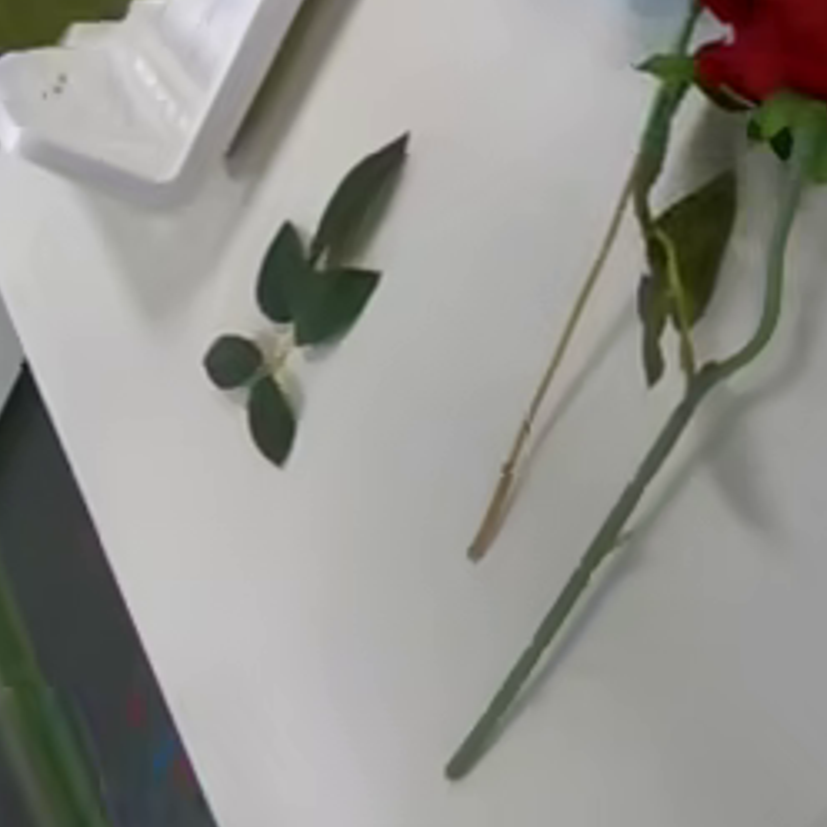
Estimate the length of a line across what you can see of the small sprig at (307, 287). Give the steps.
True size: about 13.5 cm
Edges: (248, 402), (380, 148)
Size in the image = sqrt((380 - 248)^2 + (402 - 148)^2) = 286 px
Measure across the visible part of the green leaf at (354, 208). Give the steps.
True size: about 5.8 cm
Edges: (328, 262), (386, 146)
Size in the image = sqrt((386 - 328)^2 + (262 - 146)^2) = 130 px
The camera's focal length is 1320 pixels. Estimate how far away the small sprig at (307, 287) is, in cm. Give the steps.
Distance = focal length * true size / size in the image = 1320 * 13.5 / 286 = 62.3 cm
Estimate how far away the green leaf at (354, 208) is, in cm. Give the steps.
Distance = focal length * true size / size in the image = 1320 * 5.8 / 130 = 58.9 cm
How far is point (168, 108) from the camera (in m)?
0.763
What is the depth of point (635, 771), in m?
0.402
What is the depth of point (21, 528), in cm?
288.9
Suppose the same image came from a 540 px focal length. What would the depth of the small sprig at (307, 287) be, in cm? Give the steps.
Distance = focal length * true size / size in the image = 540 * 13.5 / 286 = 25.5 cm
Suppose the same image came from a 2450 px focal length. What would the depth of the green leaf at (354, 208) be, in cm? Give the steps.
Distance = focal length * true size / size in the image = 2450 * 5.8 / 130 = 109.3 cm
